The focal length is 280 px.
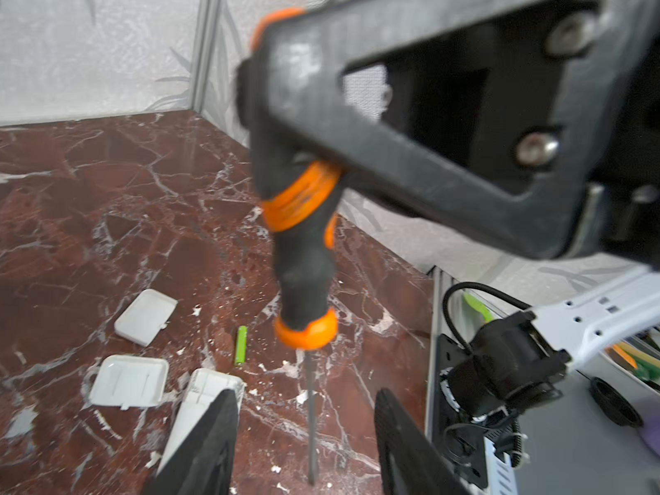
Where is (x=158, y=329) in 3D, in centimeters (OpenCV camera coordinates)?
(-18.5, 8.2, 28.2)

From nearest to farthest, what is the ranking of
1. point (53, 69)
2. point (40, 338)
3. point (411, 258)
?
point (40, 338) < point (53, 69) < point (411, 258)

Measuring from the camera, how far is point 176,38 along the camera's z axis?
0.580 meters

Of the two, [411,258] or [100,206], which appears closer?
[100,206]

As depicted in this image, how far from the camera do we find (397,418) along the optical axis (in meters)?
0.078

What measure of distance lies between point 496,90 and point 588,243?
0.042m

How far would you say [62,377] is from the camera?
0.722ft

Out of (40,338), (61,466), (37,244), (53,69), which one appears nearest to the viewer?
(61,466)

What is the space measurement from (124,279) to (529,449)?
0.588m

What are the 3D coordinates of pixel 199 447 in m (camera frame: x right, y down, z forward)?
(-0.032, 0.046, 0.066)

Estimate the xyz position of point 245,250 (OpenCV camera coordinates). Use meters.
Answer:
(-0.134, 0.005, 0.427)

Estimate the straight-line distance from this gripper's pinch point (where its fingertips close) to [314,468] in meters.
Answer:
0.233

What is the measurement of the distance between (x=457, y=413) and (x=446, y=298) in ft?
0.515

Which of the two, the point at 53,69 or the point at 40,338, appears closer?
the point at 40,338

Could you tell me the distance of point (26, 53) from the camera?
1.238ft

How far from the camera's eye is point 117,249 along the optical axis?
32.3cm

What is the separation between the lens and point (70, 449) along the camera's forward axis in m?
0.195

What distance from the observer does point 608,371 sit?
0.664 meters

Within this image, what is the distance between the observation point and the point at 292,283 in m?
0.074

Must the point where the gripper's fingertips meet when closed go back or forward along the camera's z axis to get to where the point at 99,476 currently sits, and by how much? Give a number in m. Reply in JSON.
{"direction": "forward", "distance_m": 0.101}

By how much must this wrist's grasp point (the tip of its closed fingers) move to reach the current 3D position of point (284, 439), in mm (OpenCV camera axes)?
(-37, 129, 182)

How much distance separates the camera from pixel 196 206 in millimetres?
443

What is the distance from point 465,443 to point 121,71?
32.20 inches

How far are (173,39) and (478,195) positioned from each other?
758mm

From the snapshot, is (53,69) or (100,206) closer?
(100,206)

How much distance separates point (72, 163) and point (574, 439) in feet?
2.904

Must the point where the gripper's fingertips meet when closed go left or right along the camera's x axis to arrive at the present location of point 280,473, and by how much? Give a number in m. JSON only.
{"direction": "left", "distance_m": 0.038}
